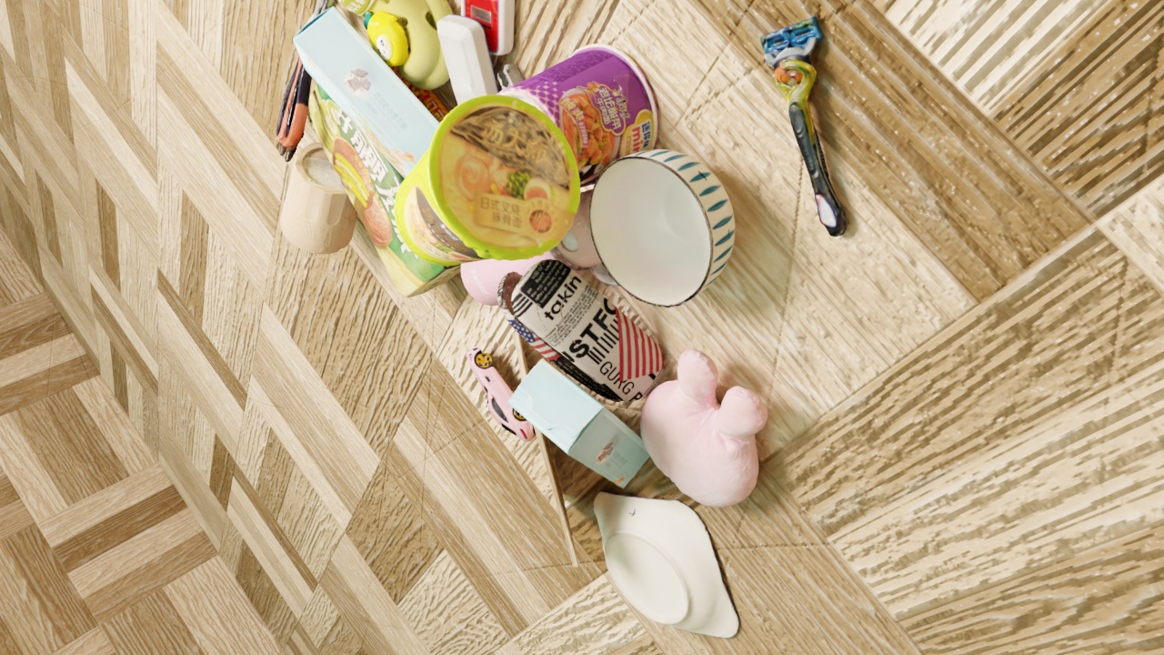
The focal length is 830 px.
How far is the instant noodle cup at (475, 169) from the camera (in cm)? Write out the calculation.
Edge pixels: (397, 194), (579, 194)
Real size ≈ 13.2 cm
Apparent size = 579 - 397 = 182 px
Distance from the camera = focal length × real size / apparent size = 830 × 13.2 / 182 = 60.2 cm
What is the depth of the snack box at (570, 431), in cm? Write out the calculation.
Edge pixels: (522, 380), (638, 472)
Real size ≈ 13.3 cm
Apparent size = √((638 - 522)² + (472 - 380)²) = 148 px
Distance from the camera = focal length × real size / apparent size = 830 × 13.3 / 148 = 74.6 cm
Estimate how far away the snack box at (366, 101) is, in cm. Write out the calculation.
Edge pixels: (305, 24), (425, 152)
Real size ≈ 16.3 cm
Apparent size = √((425 - 305)² + (152 - 24)²) = 175 px
Distance from the camera = focal length × real size / apparent size = 830 × 16.3 / 175 = 77.3 cm
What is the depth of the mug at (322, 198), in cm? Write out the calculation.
Edge pixels: (317, 143), (317, 254)
Real size ≈ 12.9 cm
Apparent size = 254 - 143 = 111 px
Distance from the camera = focal length × real size / apparent size = 830 × 12.9 / 111 = 96.5 cm
